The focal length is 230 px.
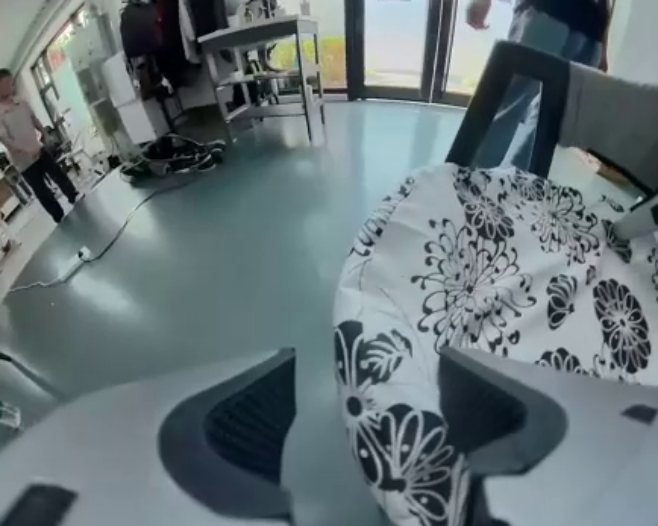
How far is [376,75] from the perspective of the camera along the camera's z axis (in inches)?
69.60

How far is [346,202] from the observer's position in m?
0.98

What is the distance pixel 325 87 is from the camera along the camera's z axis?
1.97 m

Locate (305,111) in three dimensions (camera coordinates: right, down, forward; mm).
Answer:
(-177, -940, 1265)

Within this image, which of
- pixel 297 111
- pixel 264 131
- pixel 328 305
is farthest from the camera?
pixel 264 131

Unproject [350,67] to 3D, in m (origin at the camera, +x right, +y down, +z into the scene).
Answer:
(0.136, -1.839, 1.710)

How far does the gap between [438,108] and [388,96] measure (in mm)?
526

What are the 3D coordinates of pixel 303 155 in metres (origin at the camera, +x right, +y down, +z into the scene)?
(-0.166, -0.642, 1.297)

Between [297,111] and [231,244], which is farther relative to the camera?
[297,111]

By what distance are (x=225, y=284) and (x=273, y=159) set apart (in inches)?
33.99

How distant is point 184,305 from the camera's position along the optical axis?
74.1 cm

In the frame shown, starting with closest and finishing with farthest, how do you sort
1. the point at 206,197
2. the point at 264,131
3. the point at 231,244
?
the point at 231,244 → the point at 206,197 → the point at 264,131

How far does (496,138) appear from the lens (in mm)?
641

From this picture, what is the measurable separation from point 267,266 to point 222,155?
1.09m

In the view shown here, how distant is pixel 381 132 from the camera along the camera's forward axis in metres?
1.43

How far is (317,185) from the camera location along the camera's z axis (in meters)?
1.08

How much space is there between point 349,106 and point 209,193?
1530 millimetres

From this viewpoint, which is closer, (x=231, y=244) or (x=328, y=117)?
(x=231, y=244)

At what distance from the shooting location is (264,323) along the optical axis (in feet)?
2.21

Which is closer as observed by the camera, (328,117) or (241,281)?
(241,281)

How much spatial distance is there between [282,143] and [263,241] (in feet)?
3.02

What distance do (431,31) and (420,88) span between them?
56.3 cm

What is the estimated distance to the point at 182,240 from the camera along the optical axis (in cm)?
94.6
